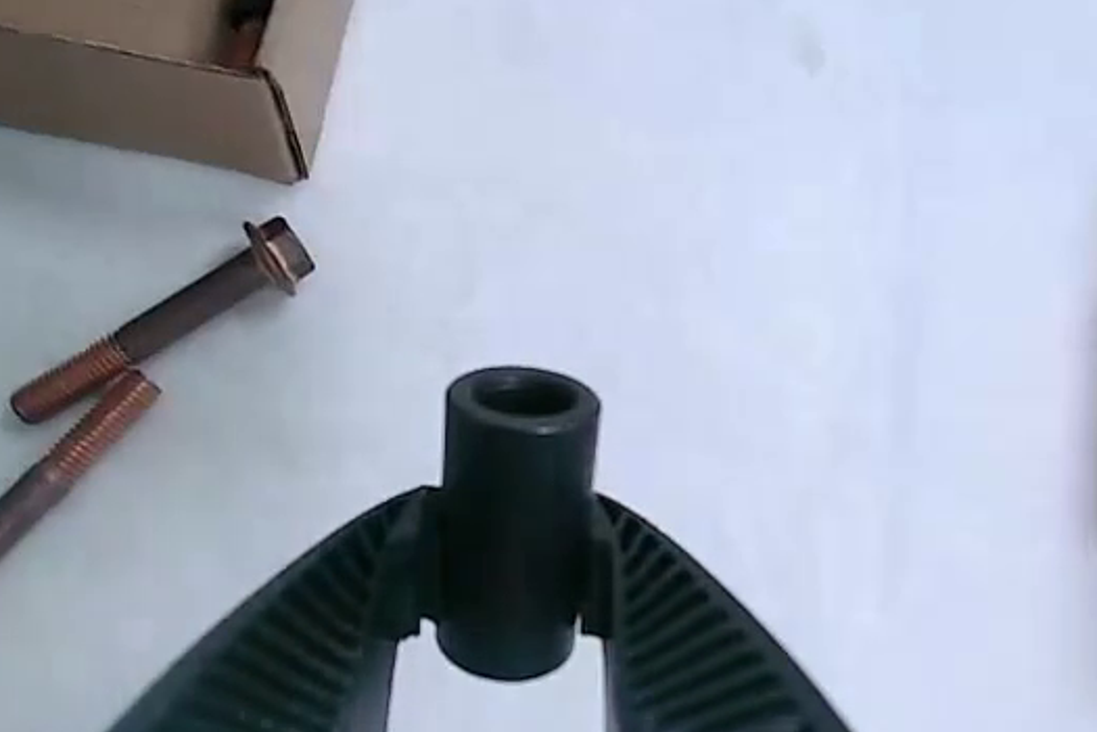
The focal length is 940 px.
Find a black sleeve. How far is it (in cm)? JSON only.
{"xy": [521, 431], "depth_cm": 11.5}
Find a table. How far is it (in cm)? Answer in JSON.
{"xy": [792, 197], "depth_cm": 24.8}
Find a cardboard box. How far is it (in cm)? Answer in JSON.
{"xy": [103, 82], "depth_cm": 20.2}
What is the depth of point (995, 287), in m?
0.247
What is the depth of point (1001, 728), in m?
0.223
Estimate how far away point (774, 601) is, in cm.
22.5
